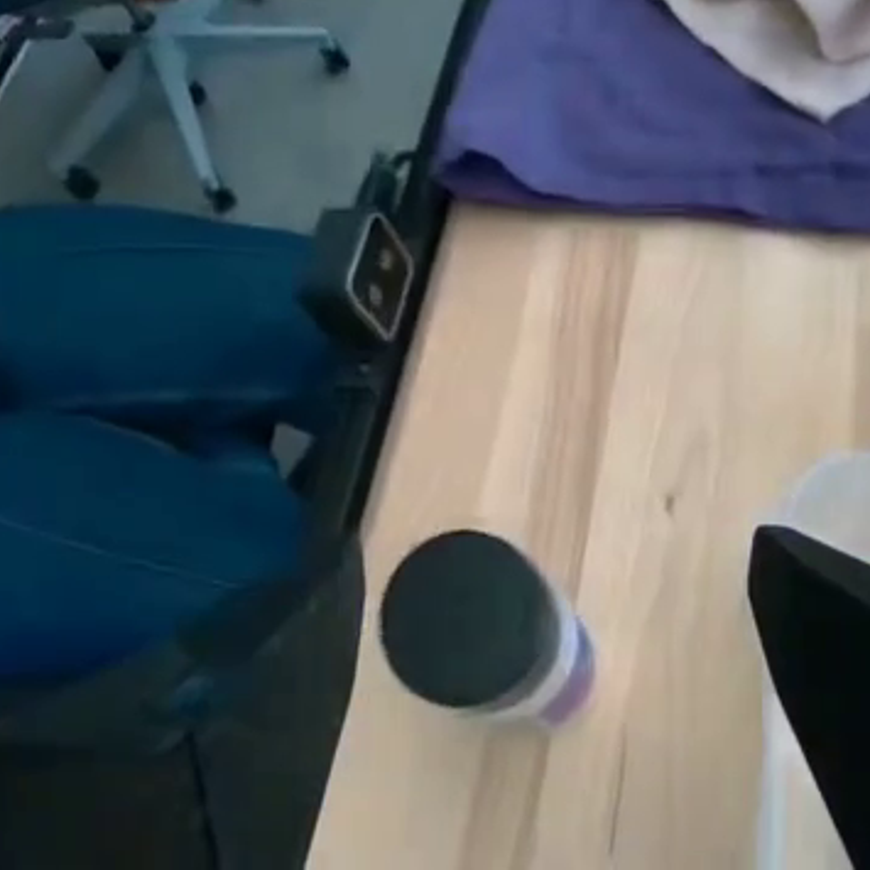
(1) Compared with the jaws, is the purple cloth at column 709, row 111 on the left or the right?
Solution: right
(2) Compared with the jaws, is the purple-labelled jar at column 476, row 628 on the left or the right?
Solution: left
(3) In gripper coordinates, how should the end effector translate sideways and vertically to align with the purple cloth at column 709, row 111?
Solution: right: 9.3 centimetres / up: 6.5 centimetres
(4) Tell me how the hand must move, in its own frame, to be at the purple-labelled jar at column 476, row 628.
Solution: left: 1.3 centimetres / down: 5.9 centimetres / forward: 7.0 centimetres
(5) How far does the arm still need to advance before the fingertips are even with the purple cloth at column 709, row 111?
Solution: 30.3 centimetres
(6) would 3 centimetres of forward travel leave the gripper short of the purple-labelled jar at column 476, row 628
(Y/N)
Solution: Y
